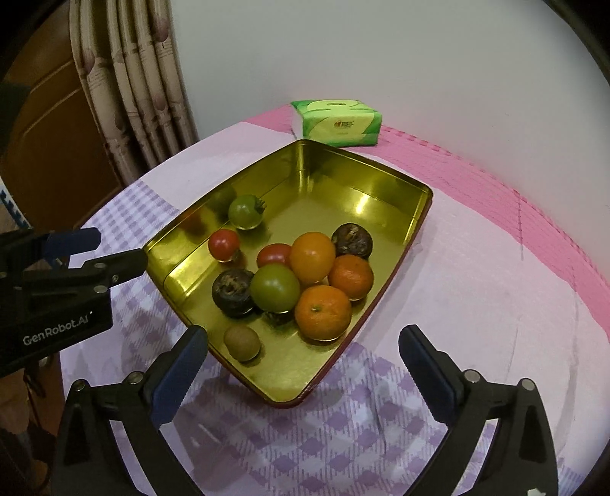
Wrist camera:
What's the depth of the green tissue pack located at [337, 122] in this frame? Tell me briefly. Estimated at 31 centimeters.
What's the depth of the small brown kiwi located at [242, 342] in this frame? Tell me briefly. Estimated at 15 centimeters.
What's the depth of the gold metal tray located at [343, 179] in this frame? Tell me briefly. Estimated at 28 centimeters.
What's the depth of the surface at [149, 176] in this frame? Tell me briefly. Estimated at 34 centimeters.
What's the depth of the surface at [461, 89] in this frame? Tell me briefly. Estimated at 26 centimeters.
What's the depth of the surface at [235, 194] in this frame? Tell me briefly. Estimated at 24 centimeters.
